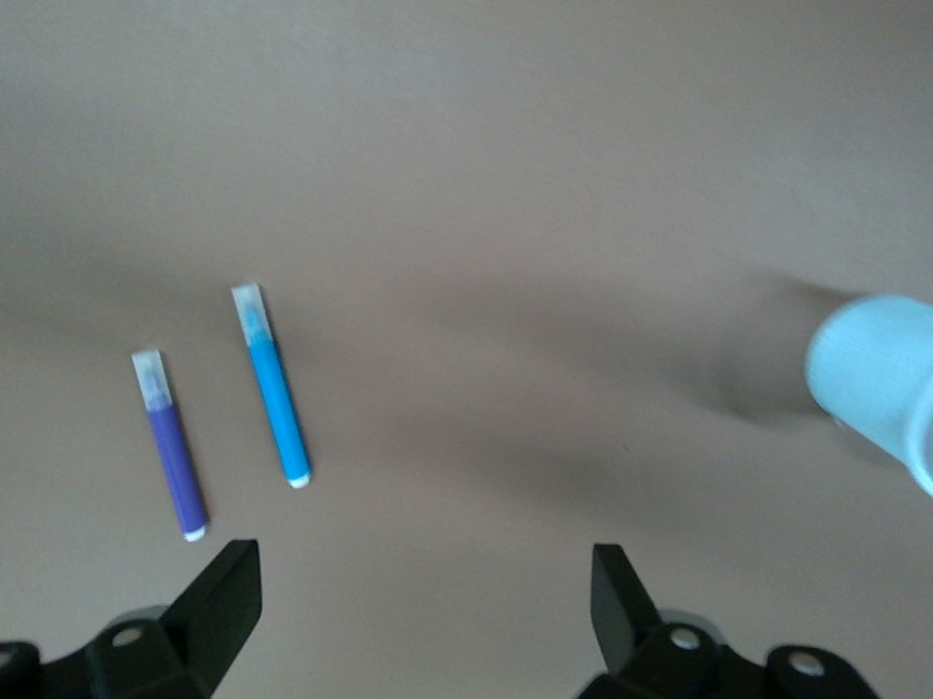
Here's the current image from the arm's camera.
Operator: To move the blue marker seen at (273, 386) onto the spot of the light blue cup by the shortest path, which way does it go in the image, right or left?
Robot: right
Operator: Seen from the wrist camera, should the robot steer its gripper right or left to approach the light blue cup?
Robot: right
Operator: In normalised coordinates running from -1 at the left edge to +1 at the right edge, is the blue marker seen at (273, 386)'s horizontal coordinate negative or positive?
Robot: negative
